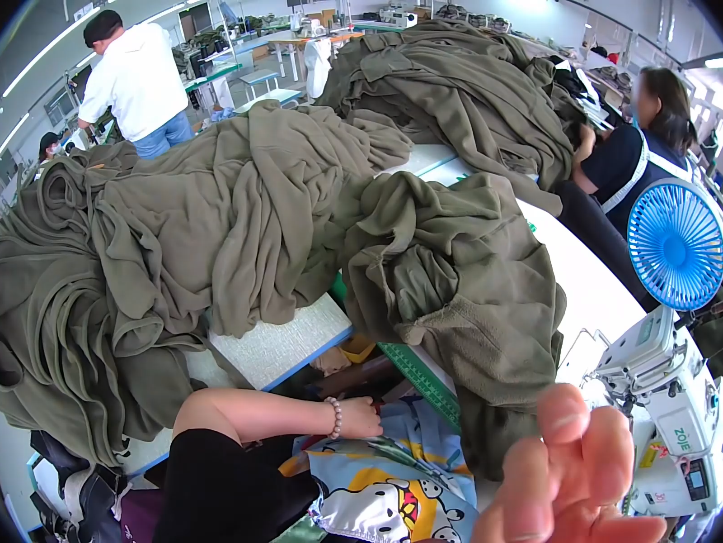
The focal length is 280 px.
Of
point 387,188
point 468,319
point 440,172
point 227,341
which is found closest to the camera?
point 468,319

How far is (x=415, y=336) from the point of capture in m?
0.295

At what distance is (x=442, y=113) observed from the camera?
0.589 metres

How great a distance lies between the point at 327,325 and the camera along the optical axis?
0.425 meters

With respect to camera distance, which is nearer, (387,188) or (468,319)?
(468,319)

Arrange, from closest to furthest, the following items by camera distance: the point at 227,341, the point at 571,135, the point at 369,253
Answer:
the point at 369,253 < the point at 227,341 < the point at 571,135

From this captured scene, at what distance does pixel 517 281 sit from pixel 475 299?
4.96 inches

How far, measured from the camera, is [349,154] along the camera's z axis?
0.514 meters

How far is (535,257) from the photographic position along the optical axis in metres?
0.419

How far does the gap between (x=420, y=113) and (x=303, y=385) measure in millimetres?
827

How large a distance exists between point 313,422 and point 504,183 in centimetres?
61.2

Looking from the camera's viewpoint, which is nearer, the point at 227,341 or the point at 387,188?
the point at 227,341

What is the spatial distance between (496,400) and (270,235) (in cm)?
37.3

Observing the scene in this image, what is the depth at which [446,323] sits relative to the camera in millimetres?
278

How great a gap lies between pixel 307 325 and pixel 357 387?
752 millimetres

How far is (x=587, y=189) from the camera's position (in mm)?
619

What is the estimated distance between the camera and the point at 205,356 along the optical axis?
39.5 centimetres

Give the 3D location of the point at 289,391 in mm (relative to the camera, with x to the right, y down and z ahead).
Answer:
(-206, 337, 722)

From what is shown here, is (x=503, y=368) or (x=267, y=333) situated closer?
(x=503, y=368)

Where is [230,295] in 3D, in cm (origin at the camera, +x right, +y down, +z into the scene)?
(-18.8, 3.4, 36.9)

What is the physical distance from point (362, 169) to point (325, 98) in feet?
1.818

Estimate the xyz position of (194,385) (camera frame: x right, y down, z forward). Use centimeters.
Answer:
(-26.0, 17.5, 35.3)

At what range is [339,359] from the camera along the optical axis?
0.800m
